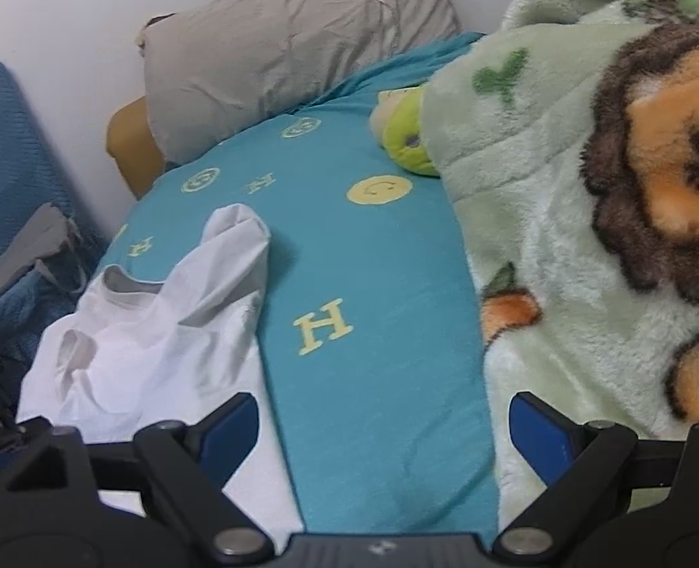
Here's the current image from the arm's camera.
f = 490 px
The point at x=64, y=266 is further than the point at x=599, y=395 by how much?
Approximately 28.5 inches.
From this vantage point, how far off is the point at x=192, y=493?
Approximately 2.8 inches.
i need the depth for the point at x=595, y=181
Approximately 7.7 inches.
